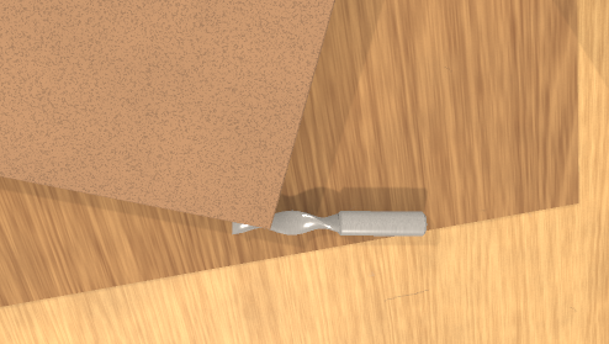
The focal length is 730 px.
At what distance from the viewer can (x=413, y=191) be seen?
38.6 centimetres

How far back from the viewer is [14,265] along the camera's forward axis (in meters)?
0.386

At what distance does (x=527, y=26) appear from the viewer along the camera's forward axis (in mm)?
352

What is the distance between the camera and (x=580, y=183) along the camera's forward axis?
39.5cm

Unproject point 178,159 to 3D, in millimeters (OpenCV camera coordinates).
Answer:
(-60, -6, 339)

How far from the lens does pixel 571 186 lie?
393 millimetres

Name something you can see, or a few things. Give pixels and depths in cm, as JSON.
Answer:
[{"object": "box", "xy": [86, 22], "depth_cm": 30.7}]

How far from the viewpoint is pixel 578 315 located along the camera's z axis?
434 mm

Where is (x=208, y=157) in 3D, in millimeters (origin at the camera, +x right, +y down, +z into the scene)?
(-45, -7, 340)

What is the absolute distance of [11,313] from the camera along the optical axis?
0.402 metres

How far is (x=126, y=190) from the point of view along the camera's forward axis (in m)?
0.344
